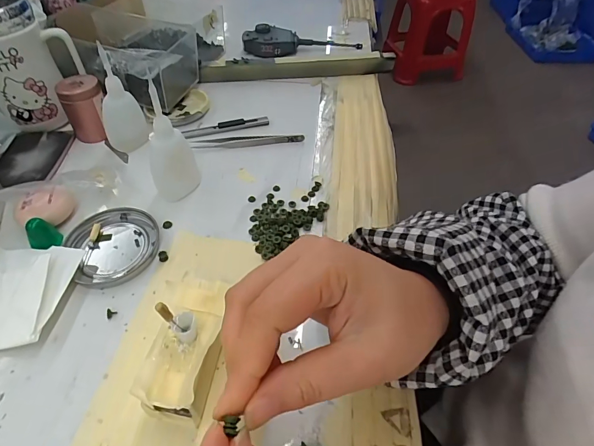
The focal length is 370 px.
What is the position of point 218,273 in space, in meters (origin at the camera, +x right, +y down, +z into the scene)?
(-0.065, 0.040, 0.298)

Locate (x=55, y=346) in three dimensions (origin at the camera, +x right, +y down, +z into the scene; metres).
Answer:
(-0.171, 0.086, 0.253)

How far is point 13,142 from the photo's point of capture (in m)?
0.404

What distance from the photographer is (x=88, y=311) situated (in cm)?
27.1

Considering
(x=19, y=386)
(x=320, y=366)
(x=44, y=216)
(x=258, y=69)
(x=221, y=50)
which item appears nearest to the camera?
(x=320, y=366)

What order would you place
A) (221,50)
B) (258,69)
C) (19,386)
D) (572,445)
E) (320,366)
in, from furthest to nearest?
(221,50)
(258,69)
(19,386)
(572,445)
(320,366)

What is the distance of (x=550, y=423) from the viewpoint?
228 mm

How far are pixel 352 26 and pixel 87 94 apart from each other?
48.1 centimetres

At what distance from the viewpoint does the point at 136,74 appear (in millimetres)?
428

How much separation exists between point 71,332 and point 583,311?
1.106 ft

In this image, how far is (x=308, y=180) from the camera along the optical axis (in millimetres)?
372

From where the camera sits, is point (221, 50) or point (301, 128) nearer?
point (301, 128)

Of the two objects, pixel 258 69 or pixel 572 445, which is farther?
pixel 258 69

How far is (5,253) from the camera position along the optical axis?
294mm

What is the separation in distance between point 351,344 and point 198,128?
336 mm

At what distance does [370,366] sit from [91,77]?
0.402 m

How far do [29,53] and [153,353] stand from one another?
0.352m

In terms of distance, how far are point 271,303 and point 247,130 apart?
29.8 centimetres

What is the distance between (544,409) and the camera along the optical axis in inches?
9.31

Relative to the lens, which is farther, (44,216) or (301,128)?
(301,128)

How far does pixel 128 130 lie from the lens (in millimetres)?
382

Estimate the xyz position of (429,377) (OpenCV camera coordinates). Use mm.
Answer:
(67, 79, 204)

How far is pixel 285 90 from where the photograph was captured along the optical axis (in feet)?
1.622
